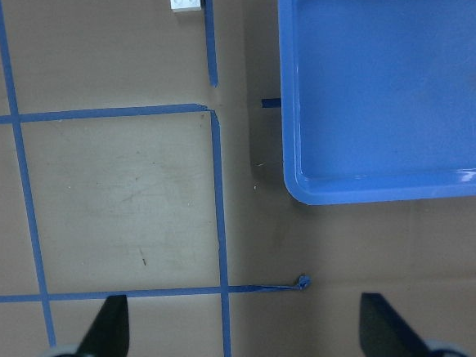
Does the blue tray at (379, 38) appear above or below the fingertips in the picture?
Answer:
above
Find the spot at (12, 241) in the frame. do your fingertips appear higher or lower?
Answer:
lower
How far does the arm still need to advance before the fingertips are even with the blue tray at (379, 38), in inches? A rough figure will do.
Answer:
11 inches
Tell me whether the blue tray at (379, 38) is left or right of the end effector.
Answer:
right
